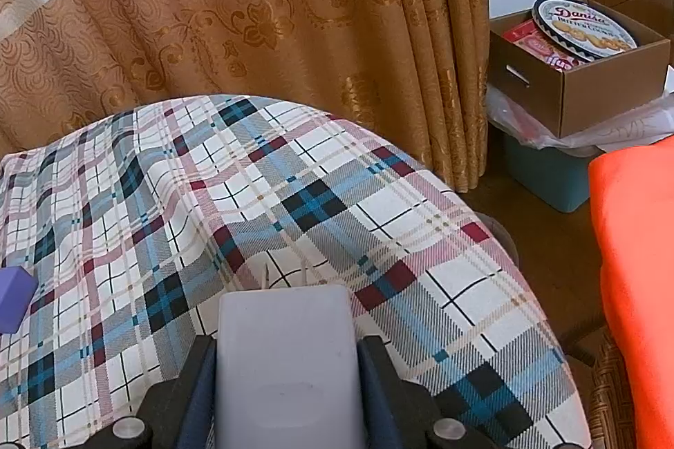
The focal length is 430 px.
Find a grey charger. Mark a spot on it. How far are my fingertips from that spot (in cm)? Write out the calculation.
Where the fingertips would meet: at (288, 355), depth ≈ 12.9 cm
Grey charger: at (287, 384), depth ≈ 10.4 cm
Forward = object depth - fingertip depth = 10.4 - 12.9 = -2.5 cm
Right of the fingertips ≈ 0.0 cm
Down from the fingertips ≈ 0.1 cm
Straight-line distance = √(forward² + right² + down²) = √((-2.5)² + 0.0² + 0.1²) = 2.5 cm
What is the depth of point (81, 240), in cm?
23.8
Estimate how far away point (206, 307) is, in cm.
17.0
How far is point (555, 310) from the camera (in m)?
0.671
